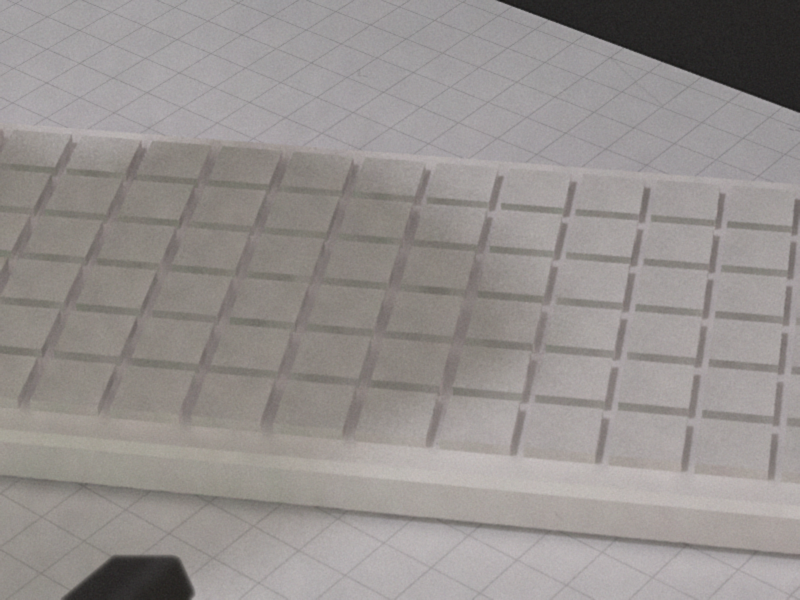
The surface at column 101, row 321 has a depth from the camera of sixty-one centimetres.
The surface at column 759, row 232 lies at roughly sixty-three centimetres from the camera.
Taking depth into account, the surface at column 763, row 546 and the surface at column 603, row 200 are twelve centimetres apart.
Relative to the camera, the surface at column 126, row 290 sits at a depth of sixty-two centimetres.
The surface at column 763, row 546 sits fifty-six centimetres from the camera.
In this image, the depth of the surface at column 603, row 200 is roughly sixty-five centimetres.
The range from the camera to the surface at column 141, row 370 is sixty centimetres.
